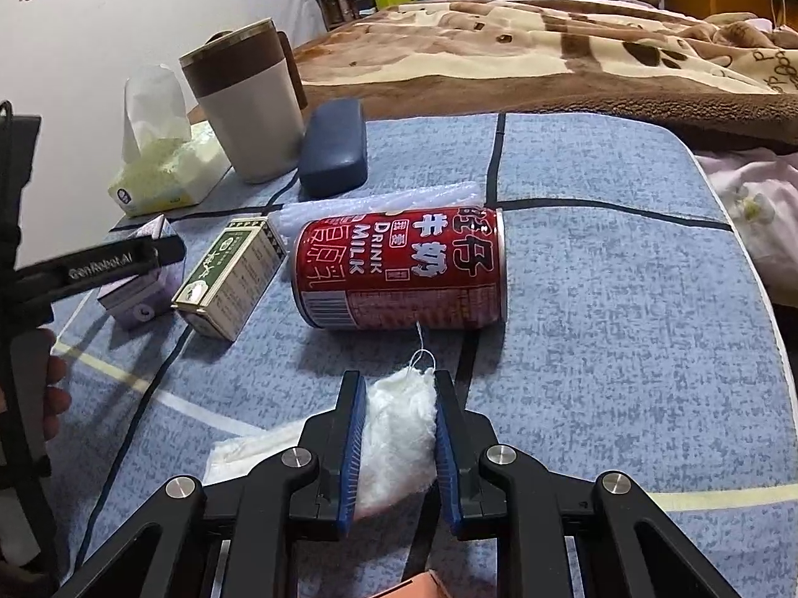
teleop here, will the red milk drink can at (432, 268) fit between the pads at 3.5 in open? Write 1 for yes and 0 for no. 1
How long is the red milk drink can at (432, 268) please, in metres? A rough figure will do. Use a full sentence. In the real world, the longest dimension of the red milk drink can at (432, 268) is about 0.08 m.
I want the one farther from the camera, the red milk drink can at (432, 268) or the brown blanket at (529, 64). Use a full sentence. Comparing how far the red milk drink can at (432, 268) and the brown blanket at (529, 64) are from the camera, the farther is the brown blanket.
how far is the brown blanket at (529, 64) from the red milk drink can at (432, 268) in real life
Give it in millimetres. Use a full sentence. The distance of the red milk drink can at (432, 268) from the brown blanket at (529, 64) is about 571 mm.
